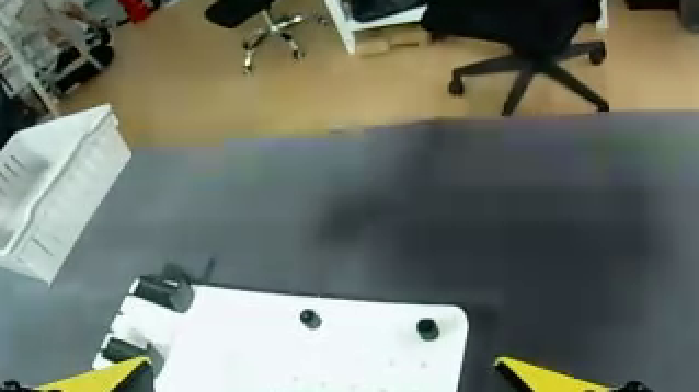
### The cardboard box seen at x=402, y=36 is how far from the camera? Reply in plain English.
The distance between the lens and the cardboard box seen at x=402, y=36 is 77.1 inches.

